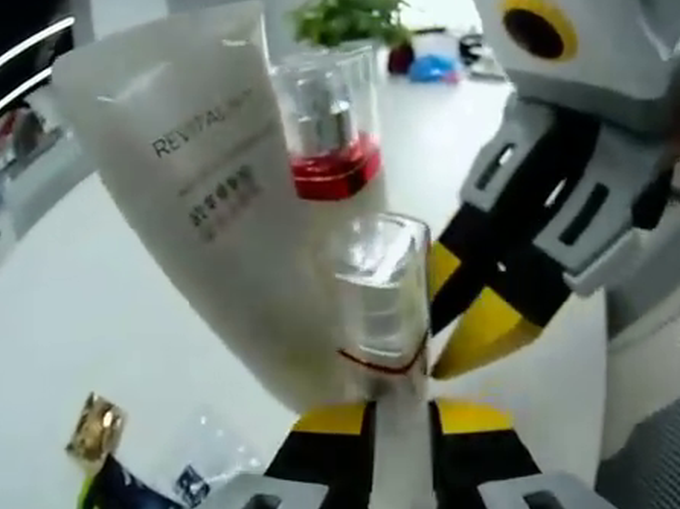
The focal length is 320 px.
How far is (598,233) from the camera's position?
0.259 ft

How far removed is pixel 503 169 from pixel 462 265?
0.045m

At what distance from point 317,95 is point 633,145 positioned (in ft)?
0.359

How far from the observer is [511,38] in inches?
3.27

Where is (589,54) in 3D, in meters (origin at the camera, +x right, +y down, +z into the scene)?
(0.071, -0.062, 0.061)

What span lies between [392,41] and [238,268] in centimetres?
96.0

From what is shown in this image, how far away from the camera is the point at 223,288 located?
0.251 ft

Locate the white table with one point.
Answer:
(102, 314)

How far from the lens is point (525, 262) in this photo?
0.099 metres

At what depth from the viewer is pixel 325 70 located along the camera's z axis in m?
0.095

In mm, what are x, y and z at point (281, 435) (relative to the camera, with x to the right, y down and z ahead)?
(-37, 101, 162)

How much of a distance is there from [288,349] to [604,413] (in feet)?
0.587

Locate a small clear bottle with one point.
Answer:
[380,290]

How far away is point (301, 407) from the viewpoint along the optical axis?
129 mm

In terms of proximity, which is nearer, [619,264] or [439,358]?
[619,264]

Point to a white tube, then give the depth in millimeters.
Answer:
(200, 176), 65 millimeters

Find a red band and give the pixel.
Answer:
(334, 172)

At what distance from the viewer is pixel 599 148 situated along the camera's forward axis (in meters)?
0.083

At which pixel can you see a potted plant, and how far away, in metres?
(352, 9), 0.711 metres

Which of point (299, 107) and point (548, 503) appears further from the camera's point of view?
point (299, 107)

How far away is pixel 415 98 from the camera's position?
62.6cm

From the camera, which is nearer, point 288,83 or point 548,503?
point 548,503
